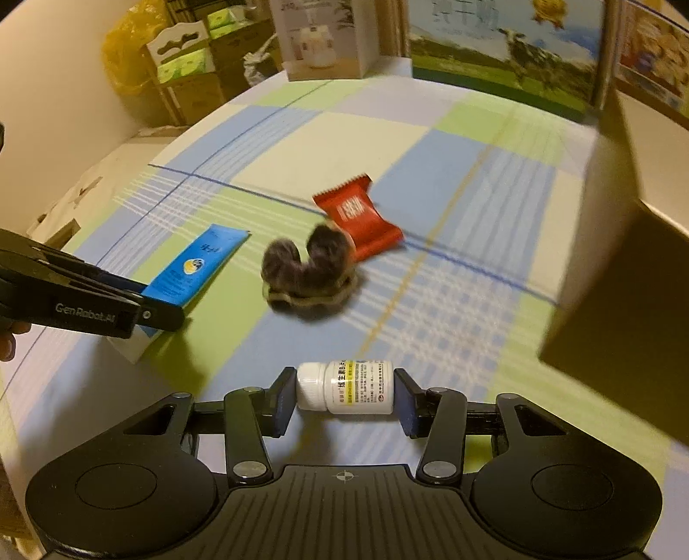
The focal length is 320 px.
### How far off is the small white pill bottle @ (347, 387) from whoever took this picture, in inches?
5.1 in.

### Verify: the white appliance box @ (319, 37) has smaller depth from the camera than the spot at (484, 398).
No.

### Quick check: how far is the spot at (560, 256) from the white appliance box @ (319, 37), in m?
Roughly 0.457 m.

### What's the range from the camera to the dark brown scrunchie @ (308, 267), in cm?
The dark brown scrunchie @ (308, 267) sits about 18.7 cm away.

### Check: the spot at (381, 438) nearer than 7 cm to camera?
No.

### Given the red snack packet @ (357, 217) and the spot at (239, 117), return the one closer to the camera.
The red snack packet @ (357, 217) sits closer.

